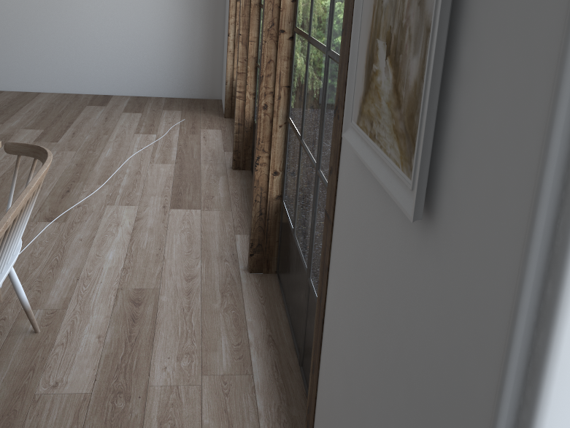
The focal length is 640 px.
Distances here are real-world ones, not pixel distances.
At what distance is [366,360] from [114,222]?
3.02 metres

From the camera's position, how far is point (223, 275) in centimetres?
337

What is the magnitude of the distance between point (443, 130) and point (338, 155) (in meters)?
0.57

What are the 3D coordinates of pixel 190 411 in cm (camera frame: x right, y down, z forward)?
(-33, 70, 238)

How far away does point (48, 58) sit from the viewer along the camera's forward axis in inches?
281

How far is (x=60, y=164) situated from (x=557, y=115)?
4767 millimetres

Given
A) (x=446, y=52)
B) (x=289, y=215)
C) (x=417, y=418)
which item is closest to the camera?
(x=446, y=52)

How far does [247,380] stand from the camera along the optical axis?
2574mm

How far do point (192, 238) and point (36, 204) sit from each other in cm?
111

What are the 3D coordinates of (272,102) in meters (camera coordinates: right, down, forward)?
(-0.06, -0.54, 3.11)

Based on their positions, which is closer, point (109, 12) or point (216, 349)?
point (216, 349)

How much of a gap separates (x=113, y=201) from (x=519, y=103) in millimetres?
3864

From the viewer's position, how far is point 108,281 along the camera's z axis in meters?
3.23

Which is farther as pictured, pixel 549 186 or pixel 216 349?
pixel 216 349

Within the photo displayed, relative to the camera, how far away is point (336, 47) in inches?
82.1

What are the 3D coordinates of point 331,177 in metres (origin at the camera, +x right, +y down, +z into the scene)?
(0.10, -0.08, 1.43)

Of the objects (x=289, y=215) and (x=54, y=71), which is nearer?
(x=289, y=215)

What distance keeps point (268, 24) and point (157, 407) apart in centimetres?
172

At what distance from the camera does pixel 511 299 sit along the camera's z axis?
25.0 inches

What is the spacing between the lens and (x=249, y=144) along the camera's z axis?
4.99 meters

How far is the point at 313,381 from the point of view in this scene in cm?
161

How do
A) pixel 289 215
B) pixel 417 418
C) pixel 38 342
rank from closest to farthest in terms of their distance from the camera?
pixel 417 418, pixel 38 342, pixel 289 215

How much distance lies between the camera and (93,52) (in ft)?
23.6
